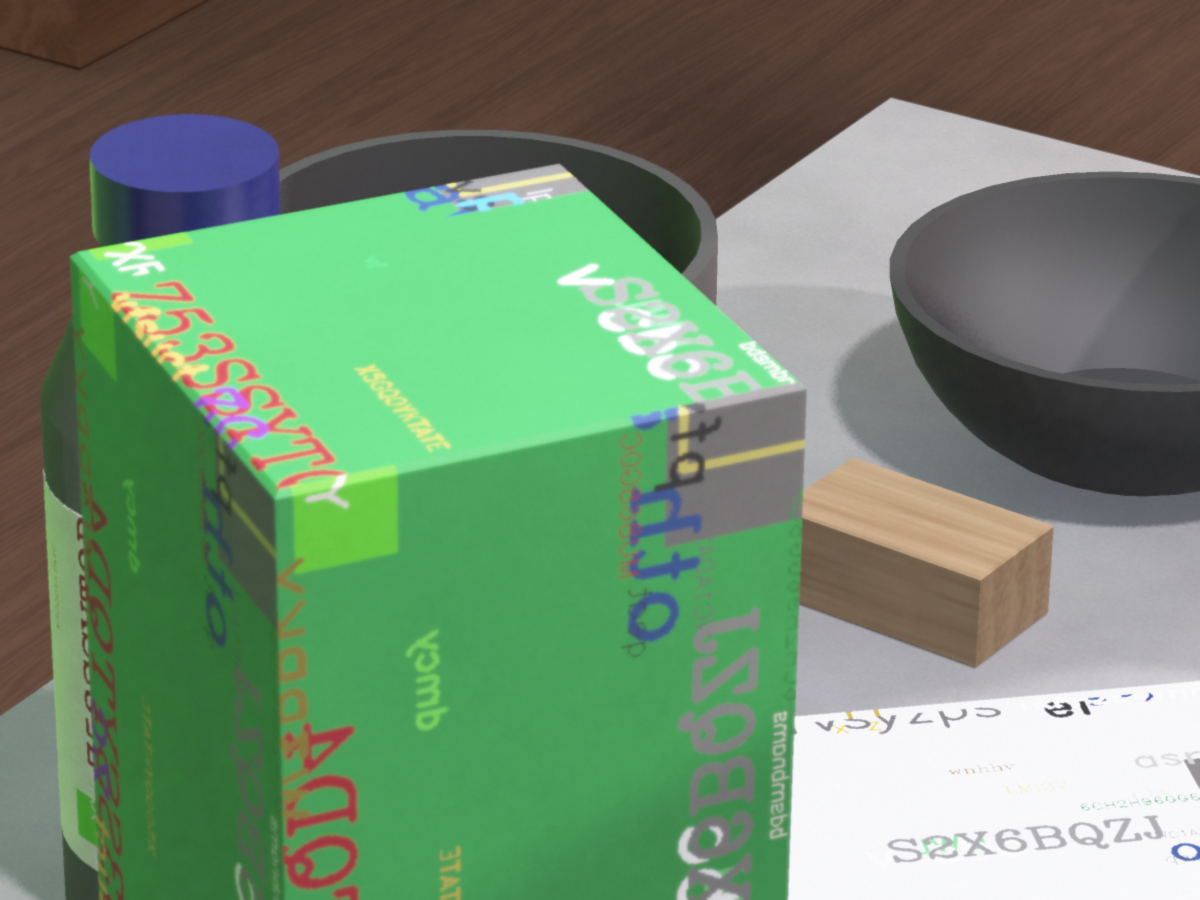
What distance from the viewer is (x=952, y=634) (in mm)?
884

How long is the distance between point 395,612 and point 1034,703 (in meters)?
0.33

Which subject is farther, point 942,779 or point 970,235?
point 970,235

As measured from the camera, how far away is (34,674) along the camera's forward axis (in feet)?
6.77

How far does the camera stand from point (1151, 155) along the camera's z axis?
8.407 ft

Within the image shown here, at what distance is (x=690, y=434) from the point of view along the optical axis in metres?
0.54

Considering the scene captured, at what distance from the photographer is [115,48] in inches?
104.96

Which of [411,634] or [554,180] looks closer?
[411,634]

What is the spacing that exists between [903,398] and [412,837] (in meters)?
0.44

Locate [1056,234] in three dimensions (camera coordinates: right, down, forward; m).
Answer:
(0.096, -0.045, 0.990)

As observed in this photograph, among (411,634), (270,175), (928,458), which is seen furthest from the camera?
(928,458)

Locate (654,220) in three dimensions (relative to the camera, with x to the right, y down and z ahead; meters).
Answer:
(0.010, -0.044, 0.899)

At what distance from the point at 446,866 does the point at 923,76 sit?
2.12 m

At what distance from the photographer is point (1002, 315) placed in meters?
0.98

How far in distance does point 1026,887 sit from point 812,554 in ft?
0.39

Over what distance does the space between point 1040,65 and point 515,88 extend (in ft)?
0.98

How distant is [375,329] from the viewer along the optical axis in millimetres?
559

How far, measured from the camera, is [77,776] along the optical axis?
31.01 inches

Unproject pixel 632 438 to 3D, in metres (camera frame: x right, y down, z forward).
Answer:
(0.004, -0.001, 0.540)

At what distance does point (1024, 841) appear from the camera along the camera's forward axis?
2.652 feet

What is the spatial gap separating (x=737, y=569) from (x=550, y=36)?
7.085 feet

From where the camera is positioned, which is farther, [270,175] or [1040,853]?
[1040,853]

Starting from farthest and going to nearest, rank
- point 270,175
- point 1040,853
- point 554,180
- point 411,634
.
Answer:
1. point 1040,853
2. point 270,175
3. point 554,180
4. point 411,634
